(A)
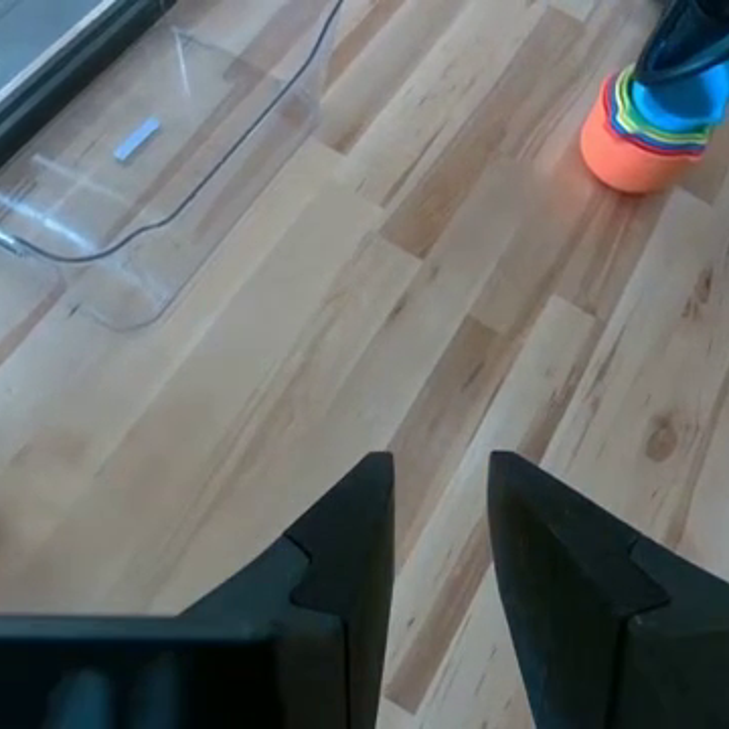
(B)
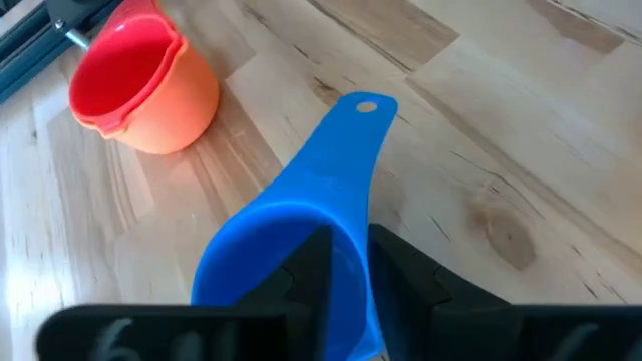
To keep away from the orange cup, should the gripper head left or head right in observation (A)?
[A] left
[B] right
A
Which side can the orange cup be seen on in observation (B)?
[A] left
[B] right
A
